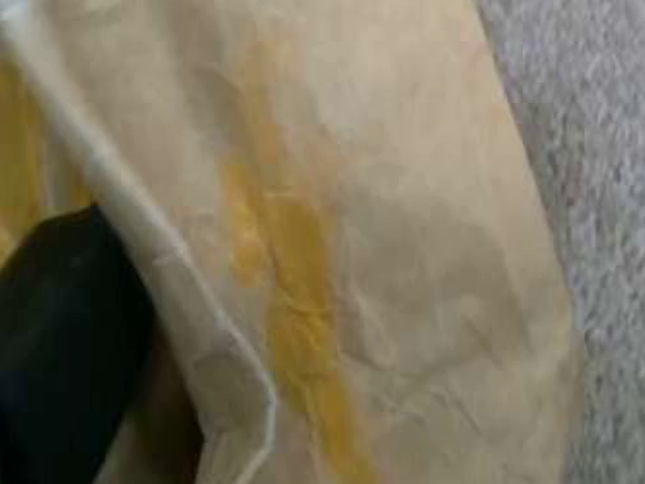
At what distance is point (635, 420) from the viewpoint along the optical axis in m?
0.152

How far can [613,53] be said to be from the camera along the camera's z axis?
0.164 metres

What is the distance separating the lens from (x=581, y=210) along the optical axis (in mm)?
156

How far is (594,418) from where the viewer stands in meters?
0.150

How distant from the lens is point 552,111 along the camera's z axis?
158mm

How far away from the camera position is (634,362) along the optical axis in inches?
6.05

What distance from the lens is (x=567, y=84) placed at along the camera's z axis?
0.160 metres

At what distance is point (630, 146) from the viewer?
16.1 cm

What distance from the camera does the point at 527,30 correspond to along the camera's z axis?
16.0 cm
